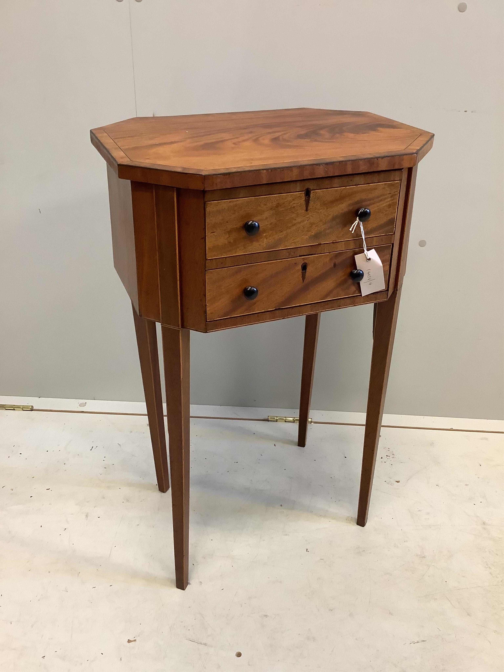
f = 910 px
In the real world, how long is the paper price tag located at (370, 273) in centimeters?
7 centimetres
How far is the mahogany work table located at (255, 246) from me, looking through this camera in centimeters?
133 centimetres
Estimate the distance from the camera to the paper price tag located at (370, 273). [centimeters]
142 centimetres
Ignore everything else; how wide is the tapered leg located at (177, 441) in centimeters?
3 centimetres
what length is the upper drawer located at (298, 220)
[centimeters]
28 centimetres
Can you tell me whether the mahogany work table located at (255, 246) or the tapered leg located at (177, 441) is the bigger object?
the mahogany work table
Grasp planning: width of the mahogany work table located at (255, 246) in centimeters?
46 centimetres
